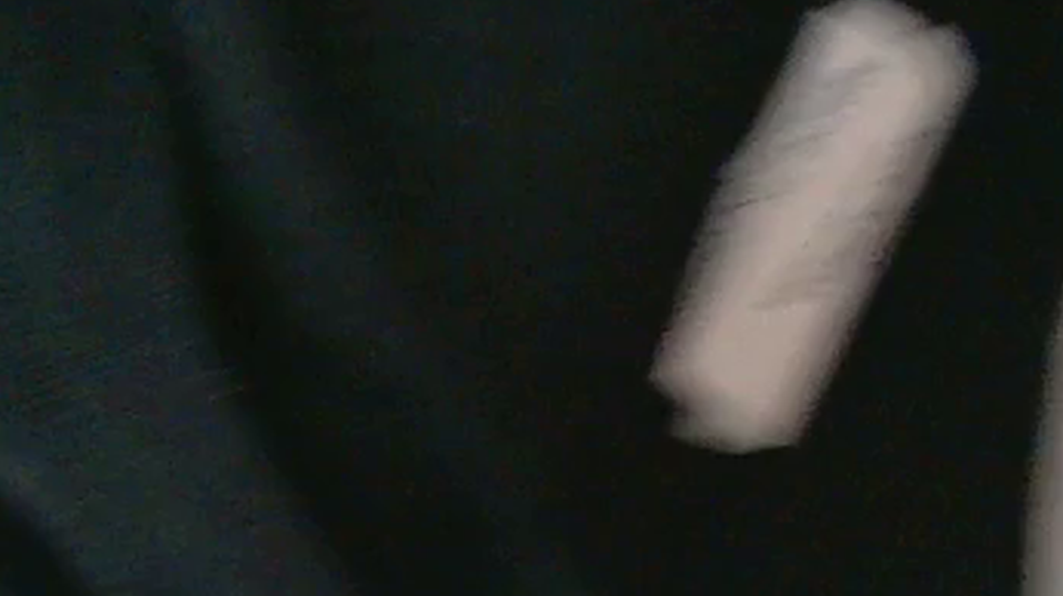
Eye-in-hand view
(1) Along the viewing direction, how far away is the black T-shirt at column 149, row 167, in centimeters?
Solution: The z-distance from the camera to the black T-shirt at column 149, row 167 is 11.5 cm.
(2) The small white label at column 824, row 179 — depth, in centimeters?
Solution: The distance from the camera to the small white label at column 824, row 179 is 10.5 cm.
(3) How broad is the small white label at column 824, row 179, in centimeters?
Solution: Measured across, the small white label at column 824, row 179 comes to 1.6 cm.
